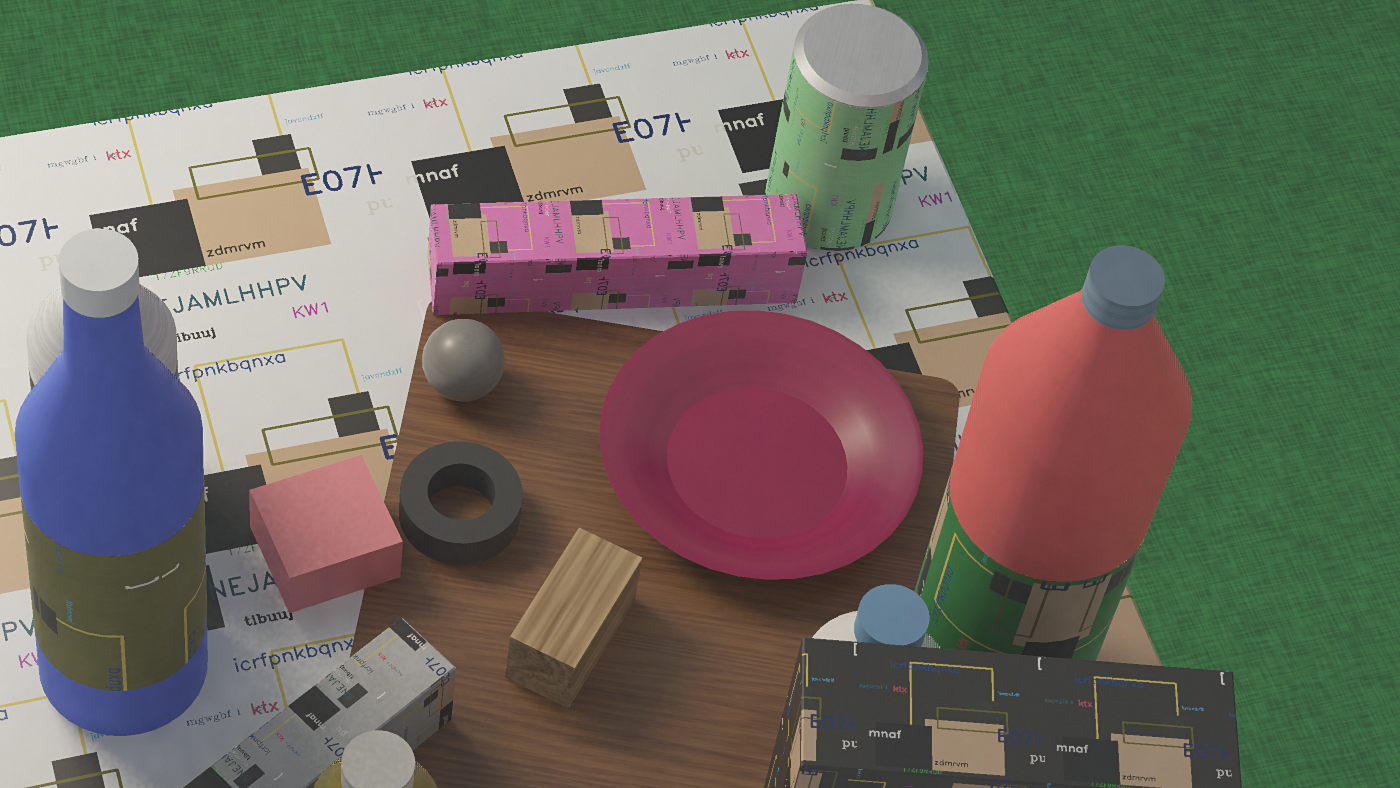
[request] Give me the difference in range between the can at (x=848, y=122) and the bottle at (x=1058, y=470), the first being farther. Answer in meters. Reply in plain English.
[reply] The front-to-back separation from the bottle at (x=1058, y=470) back to the can at (x=848, y=122) is 0.26 m.
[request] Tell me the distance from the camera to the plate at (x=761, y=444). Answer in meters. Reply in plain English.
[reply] Judging by eye, the plate at (x=761, y=444) is 1.62 m from the camera.
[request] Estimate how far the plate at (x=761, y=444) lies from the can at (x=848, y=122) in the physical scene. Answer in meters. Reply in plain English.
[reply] The distance separating the can at (x=848, y=122) and the plate at (x=761, y=444) is roughly 0.16 m.
